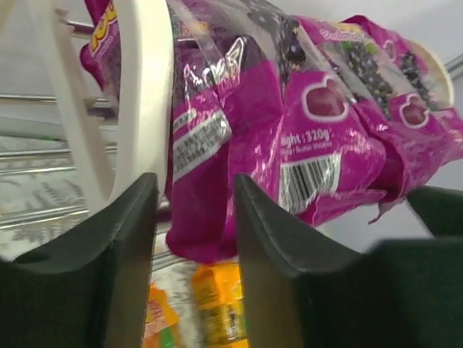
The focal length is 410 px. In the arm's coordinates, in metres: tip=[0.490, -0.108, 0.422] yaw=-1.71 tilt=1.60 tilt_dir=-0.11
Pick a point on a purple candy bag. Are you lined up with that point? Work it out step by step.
Purple candy bag: at (267, 124)
Spot straight below the gripper: (166, 199)
Error right in the image ≈ 0.023 m
Error up in the image ≈ 0.026 m
Image right, in the arm's axes = (cos(yaw), sin(yaw)) = (cos(-1.71), sin(-1.71)) = (-0.139, -0.990)
Image up, in the arm's axes = (-sin(yaw), cos(yaw)) = (0.990, -0.139)
Move = error right × image right + error up × image up = 0.023 × (-0.139, -0.990) + 0.026 × (0.990, -0.139) = (0.023, -0.026) m
Target = tip + move = (0.490, -0.108) + (0.023, -0.026) = (0.513, -0.134) m
Length of the move = √(0.023² + (-0.026)²) = 0.035 m
Lined up (within 0.02 m)? 0.035 ≥ 0.02, so no
